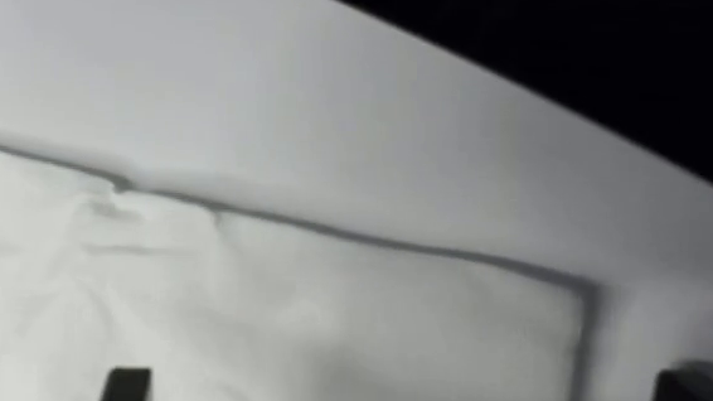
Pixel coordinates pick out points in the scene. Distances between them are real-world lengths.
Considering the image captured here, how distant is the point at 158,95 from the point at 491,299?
89mm

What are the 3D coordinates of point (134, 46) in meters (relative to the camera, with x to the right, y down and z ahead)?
(-0.052, -0.036, 0.217)

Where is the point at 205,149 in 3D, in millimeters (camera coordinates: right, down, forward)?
(-34, -12, 209)

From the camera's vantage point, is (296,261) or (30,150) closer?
(296,261)

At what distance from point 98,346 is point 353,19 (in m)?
0.093

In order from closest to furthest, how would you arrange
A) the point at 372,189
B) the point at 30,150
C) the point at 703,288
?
the point at 703,288, the point at 372,189, the point at 30,150

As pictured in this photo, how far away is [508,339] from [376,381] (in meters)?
0.028

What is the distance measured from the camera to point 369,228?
0.195 m

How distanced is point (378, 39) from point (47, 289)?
97 mm

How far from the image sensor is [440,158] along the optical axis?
19.3 centimetres

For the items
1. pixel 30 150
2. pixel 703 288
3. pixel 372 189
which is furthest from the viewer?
pixel 30 150

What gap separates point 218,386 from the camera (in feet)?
0.651

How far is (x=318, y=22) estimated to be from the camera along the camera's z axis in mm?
204

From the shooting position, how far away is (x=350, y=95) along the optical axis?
20.0 cm

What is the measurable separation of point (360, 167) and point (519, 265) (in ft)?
0.125

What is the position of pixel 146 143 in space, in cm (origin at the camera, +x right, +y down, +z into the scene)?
(-4.9, -1.4, 21.4)

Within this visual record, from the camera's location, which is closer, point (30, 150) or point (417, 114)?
point (417, 114)

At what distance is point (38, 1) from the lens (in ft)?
0.746

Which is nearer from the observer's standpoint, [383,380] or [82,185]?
[383,380]

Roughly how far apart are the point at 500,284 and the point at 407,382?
0.027 metres

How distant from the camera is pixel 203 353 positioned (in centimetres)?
20.0

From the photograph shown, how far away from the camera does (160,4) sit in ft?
0.710

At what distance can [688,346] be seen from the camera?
175mm
